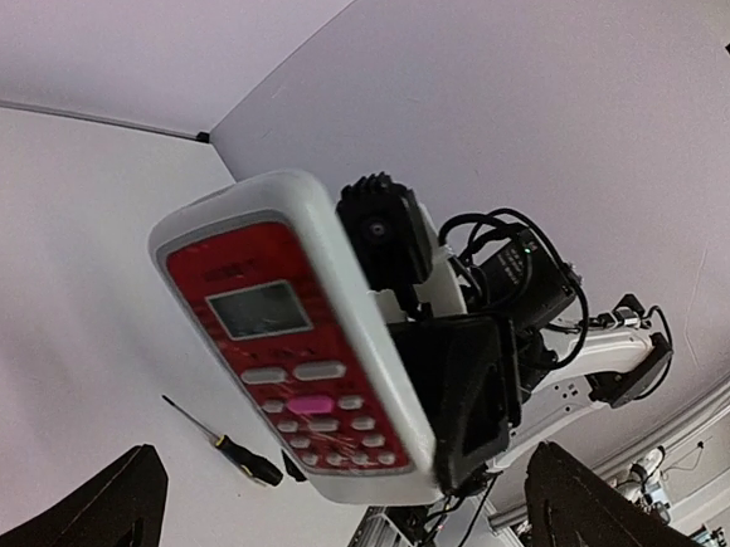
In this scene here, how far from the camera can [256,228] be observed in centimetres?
9.5

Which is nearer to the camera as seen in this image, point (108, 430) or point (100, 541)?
point (100, 541)

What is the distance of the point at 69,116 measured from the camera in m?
0.53

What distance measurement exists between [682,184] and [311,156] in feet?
2.36

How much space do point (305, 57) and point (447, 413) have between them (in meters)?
0.83

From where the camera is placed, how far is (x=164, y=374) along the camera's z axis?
1.371 feet

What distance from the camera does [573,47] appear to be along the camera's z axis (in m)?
0.65

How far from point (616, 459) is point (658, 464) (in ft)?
4.58

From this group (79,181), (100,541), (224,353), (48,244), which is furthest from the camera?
(79,181)

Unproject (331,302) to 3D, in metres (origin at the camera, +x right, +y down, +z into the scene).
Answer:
(-0.008, 0.007, 0.102)

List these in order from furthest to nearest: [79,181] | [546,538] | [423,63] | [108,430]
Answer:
1. [423,63]
2. [79,181]
3. [108,430]
4. [546,538]

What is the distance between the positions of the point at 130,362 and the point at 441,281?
334 millimetres

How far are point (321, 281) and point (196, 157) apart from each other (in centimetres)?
76.3

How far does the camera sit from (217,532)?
34.5cm

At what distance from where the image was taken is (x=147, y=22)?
0.49 m

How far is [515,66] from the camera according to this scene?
26.95 inches

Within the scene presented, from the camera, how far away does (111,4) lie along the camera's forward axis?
41.6 cm

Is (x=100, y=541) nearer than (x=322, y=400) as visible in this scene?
Yes

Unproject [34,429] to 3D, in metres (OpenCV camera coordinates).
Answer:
(-0.264, 0.130, 0.258)

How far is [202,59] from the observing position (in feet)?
2.13

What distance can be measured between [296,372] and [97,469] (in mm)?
299

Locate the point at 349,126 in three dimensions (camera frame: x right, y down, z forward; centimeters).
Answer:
(-2.9, -28.3, 79.3)

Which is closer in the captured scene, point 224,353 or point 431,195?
point 224,353
